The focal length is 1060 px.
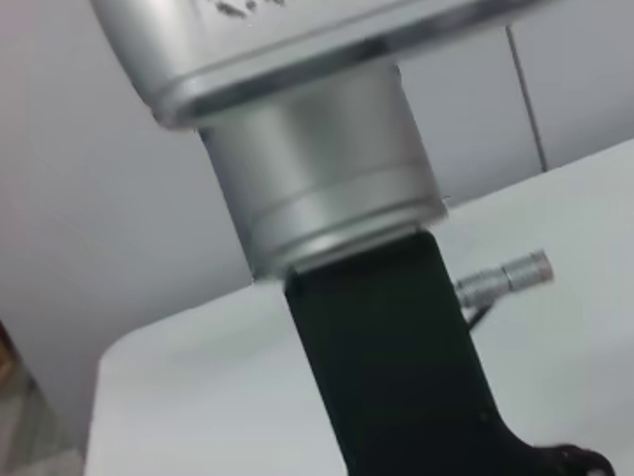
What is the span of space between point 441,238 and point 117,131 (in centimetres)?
22.2

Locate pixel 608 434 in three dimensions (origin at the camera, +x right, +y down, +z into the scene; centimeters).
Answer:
(13.0, 8.7, 46.6)

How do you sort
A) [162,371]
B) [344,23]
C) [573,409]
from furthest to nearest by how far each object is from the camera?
[162,371] → [573,409] → [344,23]

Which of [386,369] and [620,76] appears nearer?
[386,369]

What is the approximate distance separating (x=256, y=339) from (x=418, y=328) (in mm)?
391

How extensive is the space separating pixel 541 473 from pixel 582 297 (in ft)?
0.998

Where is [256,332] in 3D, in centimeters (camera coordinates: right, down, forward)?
(-3.8, 5.9, 66.5)

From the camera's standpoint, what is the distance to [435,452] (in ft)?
0.905

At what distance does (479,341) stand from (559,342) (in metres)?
0.046

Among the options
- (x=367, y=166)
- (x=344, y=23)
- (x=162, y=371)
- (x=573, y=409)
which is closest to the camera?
(x=344, y=23)

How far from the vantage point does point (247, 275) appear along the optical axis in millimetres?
757

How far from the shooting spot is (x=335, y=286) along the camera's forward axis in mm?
273

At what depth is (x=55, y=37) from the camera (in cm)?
67.8

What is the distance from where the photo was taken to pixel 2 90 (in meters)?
0.690

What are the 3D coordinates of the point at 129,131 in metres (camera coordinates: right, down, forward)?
(-0.122, -0.069, 0.707)

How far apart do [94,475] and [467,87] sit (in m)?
0.348

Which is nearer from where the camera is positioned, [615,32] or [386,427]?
[386,427]

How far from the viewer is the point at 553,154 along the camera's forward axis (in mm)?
748

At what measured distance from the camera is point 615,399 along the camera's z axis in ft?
1.592

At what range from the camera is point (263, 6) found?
0.738 ft

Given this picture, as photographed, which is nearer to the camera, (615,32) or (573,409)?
(573,409)

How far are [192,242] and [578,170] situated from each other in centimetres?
26.7

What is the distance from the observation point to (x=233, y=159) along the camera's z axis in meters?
0.270
